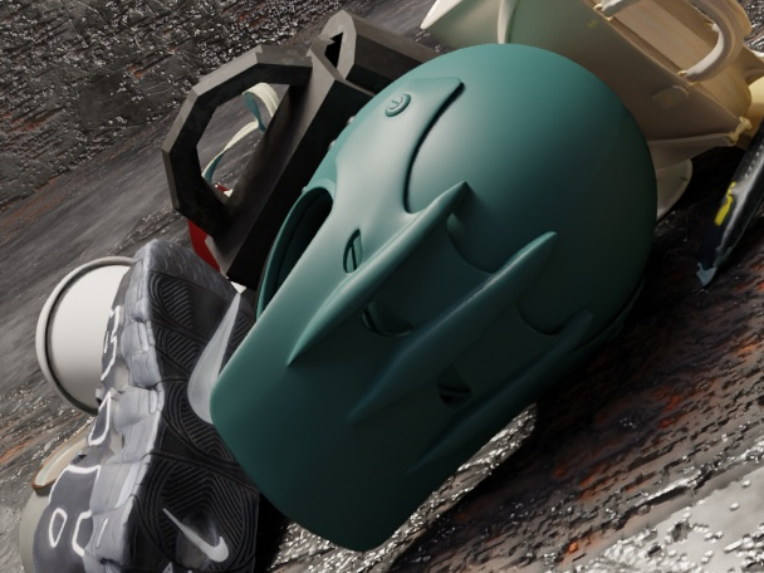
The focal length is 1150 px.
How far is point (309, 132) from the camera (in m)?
0.709
